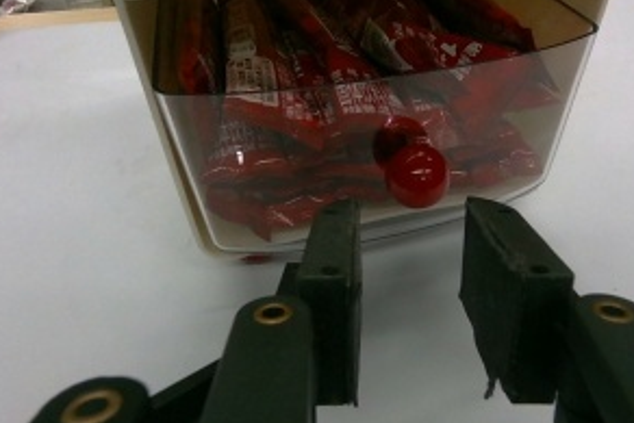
Would you say the small red ball at column 417, row 168 is wider than 0.03 m? Return JSON.
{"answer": false}
How far away does the small red ball at column 417, row 168 sit from the point where this was shot? Measure in metres. Roughly is fine. Return JSON.
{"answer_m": 0.12}
